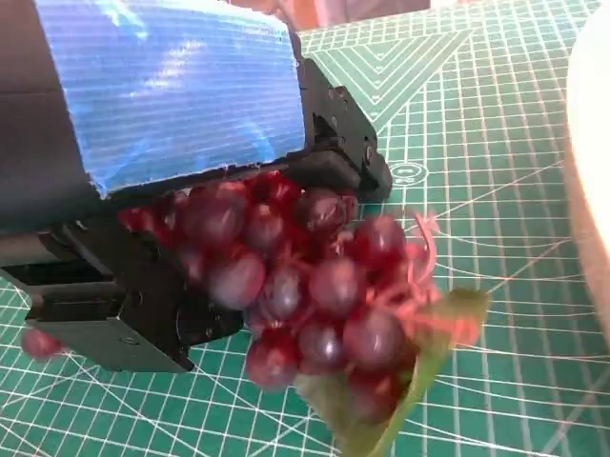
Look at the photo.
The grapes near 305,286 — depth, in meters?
0.109m

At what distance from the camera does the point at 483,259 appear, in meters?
0.147m

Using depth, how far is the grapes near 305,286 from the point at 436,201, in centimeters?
9.2cm

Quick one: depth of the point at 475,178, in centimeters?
17.5cm

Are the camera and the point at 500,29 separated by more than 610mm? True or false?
False

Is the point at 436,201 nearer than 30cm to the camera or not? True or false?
True

